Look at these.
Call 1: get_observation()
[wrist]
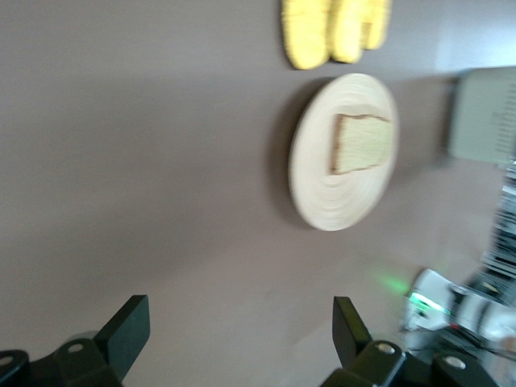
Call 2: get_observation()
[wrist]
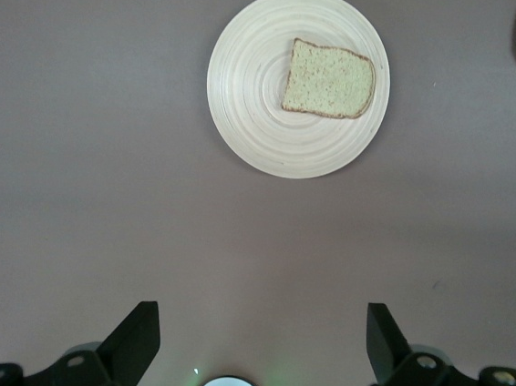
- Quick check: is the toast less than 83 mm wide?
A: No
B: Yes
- A
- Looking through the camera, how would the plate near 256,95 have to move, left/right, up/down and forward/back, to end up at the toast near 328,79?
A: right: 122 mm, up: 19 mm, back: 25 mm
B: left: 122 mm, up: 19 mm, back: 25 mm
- A
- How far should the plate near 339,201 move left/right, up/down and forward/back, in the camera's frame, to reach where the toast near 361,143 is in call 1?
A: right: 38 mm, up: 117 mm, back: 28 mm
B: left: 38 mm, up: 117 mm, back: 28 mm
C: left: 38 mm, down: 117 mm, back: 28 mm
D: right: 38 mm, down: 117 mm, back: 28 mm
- A
